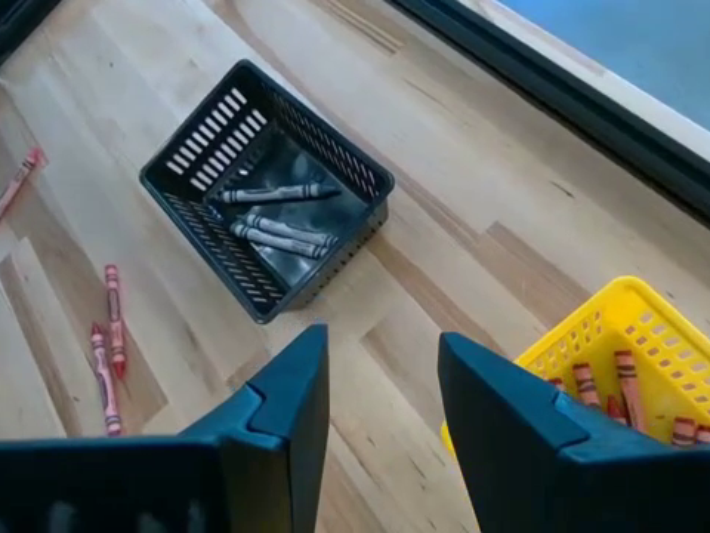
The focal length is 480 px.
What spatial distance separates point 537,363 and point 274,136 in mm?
251

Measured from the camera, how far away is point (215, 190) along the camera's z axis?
371mm

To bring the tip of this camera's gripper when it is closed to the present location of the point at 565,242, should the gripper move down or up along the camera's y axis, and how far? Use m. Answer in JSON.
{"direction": "up", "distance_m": 0.033}

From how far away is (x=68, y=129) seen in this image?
457 millimetres

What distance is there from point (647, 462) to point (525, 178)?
0.898 ft

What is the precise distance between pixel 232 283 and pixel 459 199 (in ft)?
0.49

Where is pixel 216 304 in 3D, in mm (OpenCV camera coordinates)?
(-101, 28, 349)

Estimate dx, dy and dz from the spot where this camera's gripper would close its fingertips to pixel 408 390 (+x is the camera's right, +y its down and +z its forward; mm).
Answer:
(23, 55, 179)

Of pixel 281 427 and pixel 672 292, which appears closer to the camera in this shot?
pixel 281 427

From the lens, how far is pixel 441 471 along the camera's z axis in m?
0.27

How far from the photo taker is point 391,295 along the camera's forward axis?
1.006 feet

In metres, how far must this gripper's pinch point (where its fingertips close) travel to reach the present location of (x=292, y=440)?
0.05

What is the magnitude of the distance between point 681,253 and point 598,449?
24.8cm

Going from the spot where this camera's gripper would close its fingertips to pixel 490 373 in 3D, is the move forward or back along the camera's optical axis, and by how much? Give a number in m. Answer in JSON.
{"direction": "back", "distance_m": 0.027}

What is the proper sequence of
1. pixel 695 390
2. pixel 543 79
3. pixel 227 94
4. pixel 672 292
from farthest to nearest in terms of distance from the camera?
pixel 227 94 > pixel 543 79 > pixel 672 292 > pixel 695 390

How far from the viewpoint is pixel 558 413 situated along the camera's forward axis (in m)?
0.07

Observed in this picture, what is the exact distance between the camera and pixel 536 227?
0.29m

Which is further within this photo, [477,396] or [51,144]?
[51,144]

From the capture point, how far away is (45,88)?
48.8cm

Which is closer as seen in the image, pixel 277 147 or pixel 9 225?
pixel 277 147

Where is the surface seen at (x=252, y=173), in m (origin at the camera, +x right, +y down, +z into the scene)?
(-0.079, -0.071, 0.366)

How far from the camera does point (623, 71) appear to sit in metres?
1.16

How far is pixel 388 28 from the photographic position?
36.1cm

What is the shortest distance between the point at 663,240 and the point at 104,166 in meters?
0.43

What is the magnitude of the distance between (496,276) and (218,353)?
0.644 ft

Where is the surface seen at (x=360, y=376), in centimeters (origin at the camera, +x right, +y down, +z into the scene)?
(0.3, 6.9, 30.0)

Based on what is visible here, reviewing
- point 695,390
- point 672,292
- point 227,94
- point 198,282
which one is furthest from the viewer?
point 198,282
